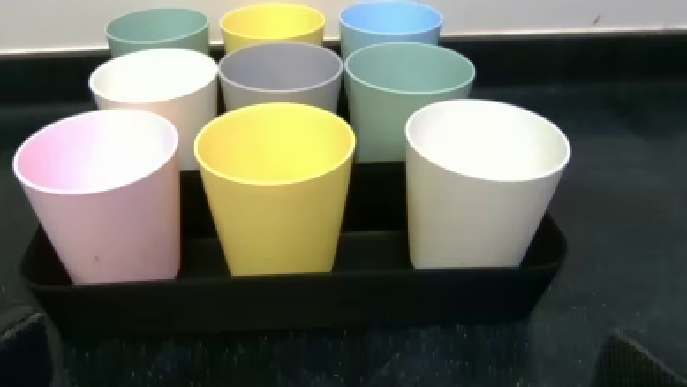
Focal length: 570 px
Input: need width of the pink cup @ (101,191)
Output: 6.7 cm.
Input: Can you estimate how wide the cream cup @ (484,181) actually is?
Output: 6.7 cm.
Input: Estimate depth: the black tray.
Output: 27.4 cm.
